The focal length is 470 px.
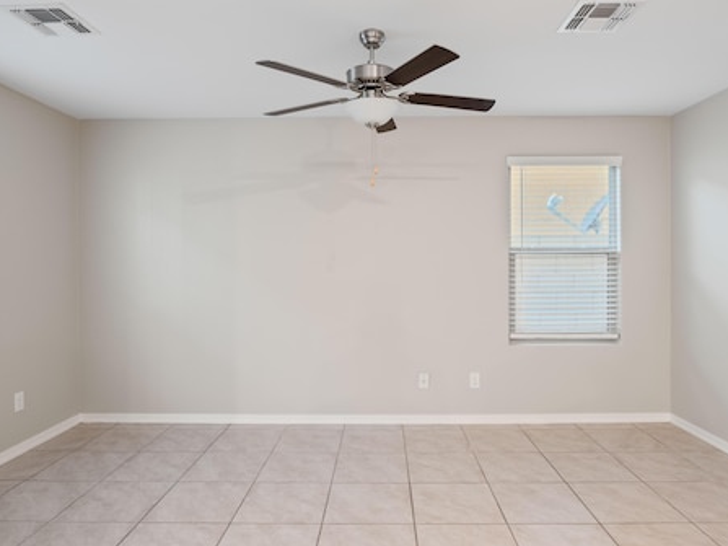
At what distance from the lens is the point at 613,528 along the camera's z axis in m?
2.45

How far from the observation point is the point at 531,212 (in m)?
4.07

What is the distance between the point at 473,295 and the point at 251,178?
2175mm

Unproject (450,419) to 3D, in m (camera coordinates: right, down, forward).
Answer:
(0.75, 1.26, 4.08)

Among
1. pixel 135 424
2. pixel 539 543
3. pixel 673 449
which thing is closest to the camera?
pixel 539 543

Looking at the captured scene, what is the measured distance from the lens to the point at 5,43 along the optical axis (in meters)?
2.80

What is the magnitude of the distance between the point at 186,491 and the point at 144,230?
2277mm

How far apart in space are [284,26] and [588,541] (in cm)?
308

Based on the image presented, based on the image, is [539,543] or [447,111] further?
[447,111]

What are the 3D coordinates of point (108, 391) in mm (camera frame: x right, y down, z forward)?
(-2226, 1038, 4284)

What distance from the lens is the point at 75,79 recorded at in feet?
10.9

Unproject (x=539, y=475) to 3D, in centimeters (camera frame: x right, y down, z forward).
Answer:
(117, 133, 309)

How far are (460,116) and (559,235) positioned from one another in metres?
1.35

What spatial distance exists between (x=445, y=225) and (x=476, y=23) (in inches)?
73.0

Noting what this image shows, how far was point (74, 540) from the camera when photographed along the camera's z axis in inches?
98.1

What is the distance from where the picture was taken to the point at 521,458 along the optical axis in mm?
3348

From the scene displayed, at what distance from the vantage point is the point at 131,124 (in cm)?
424

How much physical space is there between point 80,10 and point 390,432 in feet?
11.2

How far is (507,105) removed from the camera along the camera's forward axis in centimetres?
374

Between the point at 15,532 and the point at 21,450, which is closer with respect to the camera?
the point at 15,532

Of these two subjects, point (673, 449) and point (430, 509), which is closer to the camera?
point (430, 509)

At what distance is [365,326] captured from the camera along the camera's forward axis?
4129 millimetres

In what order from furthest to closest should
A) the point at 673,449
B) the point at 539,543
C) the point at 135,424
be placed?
the point at 135,424 > the point at 673,449 > the point at 539,543
